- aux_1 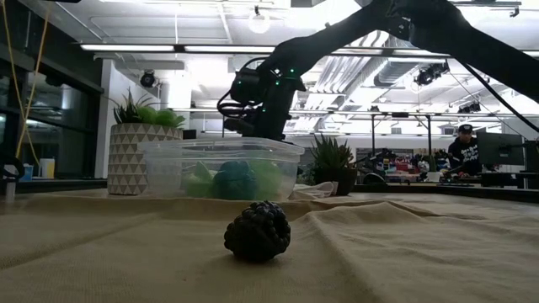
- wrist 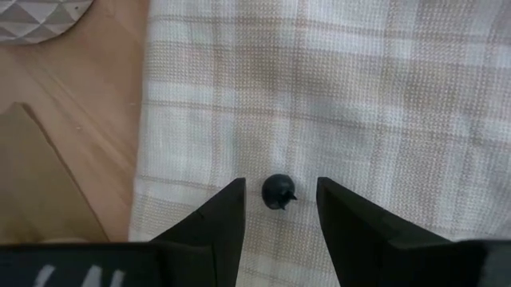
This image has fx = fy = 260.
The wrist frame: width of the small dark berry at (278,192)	0.5 in
